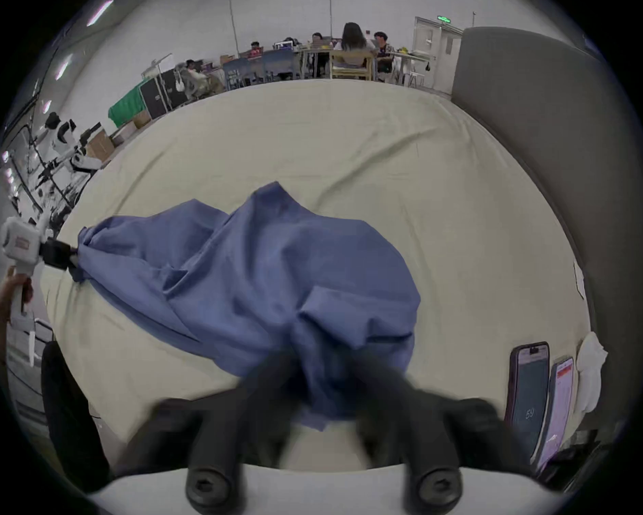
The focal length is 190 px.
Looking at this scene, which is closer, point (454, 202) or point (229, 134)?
point (454, 202)

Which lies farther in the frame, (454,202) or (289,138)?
(289,138)

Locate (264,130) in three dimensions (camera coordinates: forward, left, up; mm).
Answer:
(363, 129, 285)

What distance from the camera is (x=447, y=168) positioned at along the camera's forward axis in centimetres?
27.7

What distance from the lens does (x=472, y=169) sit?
11.18 inches

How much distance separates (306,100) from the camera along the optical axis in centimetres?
48.8

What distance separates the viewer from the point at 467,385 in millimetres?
115

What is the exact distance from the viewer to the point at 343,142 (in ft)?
1.029

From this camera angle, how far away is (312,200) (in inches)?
9.12

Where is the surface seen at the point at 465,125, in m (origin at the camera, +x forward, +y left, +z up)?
(0.447, -0.505, 0.463)

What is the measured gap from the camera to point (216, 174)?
278 millimetres

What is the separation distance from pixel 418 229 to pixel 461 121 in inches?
26.30

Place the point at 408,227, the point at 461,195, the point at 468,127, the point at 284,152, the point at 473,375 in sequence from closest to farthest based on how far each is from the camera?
the point at 473,375 → the point at 408,227 → the point at 461,195 → the point at 284,152 → the point at 468,127

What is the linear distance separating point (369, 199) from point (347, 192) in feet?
0.095

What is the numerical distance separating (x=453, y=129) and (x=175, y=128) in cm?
96.4

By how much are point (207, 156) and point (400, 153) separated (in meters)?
0.375

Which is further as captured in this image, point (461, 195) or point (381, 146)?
point (381, 146)

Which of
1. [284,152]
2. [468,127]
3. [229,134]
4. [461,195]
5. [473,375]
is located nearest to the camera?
[473,375]

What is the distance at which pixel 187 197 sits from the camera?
9.94 inches

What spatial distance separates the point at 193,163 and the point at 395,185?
1.247 feet

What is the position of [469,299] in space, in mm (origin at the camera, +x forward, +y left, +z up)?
(158, -151, -43)

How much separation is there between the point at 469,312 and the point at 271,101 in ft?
2.518

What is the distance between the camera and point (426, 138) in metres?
0.341
